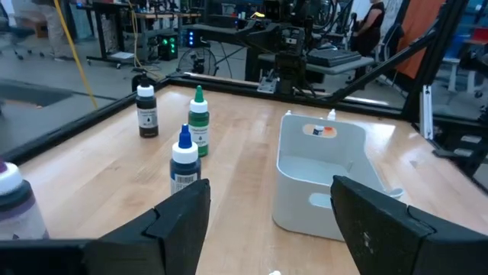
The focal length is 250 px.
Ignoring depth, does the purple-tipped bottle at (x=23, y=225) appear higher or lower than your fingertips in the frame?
lower
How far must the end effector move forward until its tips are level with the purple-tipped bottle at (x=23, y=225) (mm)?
82
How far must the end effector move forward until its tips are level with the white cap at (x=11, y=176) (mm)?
83
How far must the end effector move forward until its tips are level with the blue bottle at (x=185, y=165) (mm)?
143
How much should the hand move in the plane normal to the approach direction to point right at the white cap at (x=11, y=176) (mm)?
206 to the left and 43 down
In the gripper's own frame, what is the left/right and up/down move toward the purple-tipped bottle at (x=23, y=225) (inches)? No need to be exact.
8 to the left and 4 down
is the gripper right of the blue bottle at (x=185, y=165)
yes
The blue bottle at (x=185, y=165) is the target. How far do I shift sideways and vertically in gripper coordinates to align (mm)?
75 to the left and 61 down
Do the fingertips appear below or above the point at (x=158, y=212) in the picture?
above
